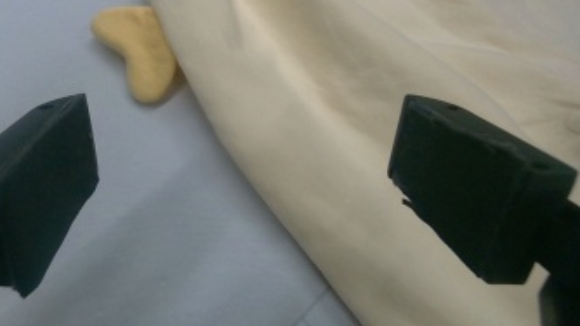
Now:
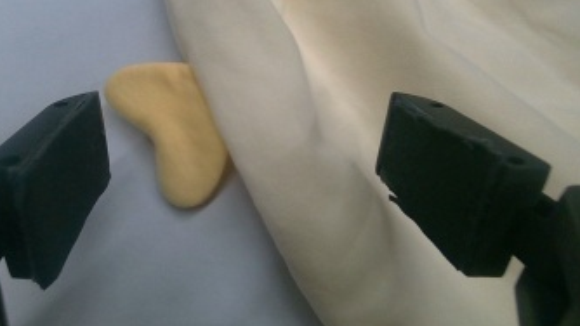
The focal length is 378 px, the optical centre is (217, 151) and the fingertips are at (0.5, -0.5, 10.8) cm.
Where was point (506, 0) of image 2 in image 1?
out of view
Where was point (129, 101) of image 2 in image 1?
[107, 30]
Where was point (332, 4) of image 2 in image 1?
out of view
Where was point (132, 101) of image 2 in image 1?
[110, 30]
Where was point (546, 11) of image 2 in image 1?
out of view
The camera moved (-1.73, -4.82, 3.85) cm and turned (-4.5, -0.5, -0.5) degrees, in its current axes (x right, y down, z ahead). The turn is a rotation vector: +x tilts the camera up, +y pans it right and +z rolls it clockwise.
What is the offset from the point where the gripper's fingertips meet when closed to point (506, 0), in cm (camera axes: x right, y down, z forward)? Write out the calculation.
Match in image 1: out of view, so can't triangulate
Depth ~ 14.4 cm
Right of the camera = (x - centre x) * depth / focal length = (506 - 217) * 14.4 / 378 = 11.0 cm
Down from the camera = (y - centre y) * depth / focal length = (0 - 151) * 14.4 / 378 = -5.8 cm
From the fingertips = (right, down, depth) - fingertips = (11.0, -5.8, 14.4) - (0.5, -0.5, 10.8) = (10.5, -5.3, 3.6) cm
Between the fingers? no
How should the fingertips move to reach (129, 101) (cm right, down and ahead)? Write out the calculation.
Match in image 1: (107, 30)
Lens distortion: small
Without the rotation = (107, 30) rotated by (4.5, 0.5, 0.5) degrees = (109, -4)
Parallax in y = -4 - 101 = -105 px
Pixels from centre = -4 - 151 = -155 px
Depth = (focal length * move down - pixels from centre * move ahead) / parallax = (378 * (-4.82) - (-155) * 3.85) / (-105) = (-1821.96 - (-596.75)) / (-105) = -1225.21 / (-105) = 11.7 cm
Right of the camera = (x - centre x) * depth / focal length = (129 - 217) * 11.7 / 378 = -2.7 cm
Down from the camera = (y - centre y) * depth / focal length = (101 - 151) * 11.7 / 378 = -1.5 cm
From the fingertips = (right, down, depth) - fingertips = (-2.7, -1.5, 11.7) - (0.5, -0.5, 10.8) = (-3.2, -1.0, 0.9) cm
Between the fingers? maybe
